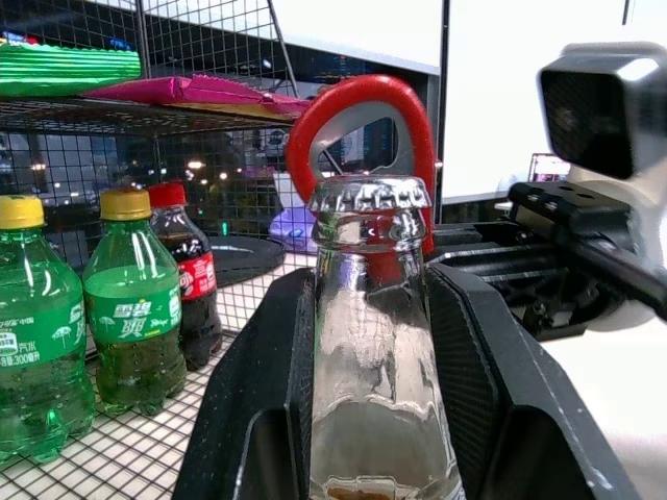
What's the camera depth reading for pixel <207, 118>? 28.3 cm
What's the camera depth reading for pixel <162, 292>? 29.5 cm
What's the camera depth reading for pixel <428, 299>? 9.6 cm
What's the camera depth reading for pixel <542, 264>? 14.2 cm
What's the camera depth reading for pixel <355, 284>? 8.9 cm
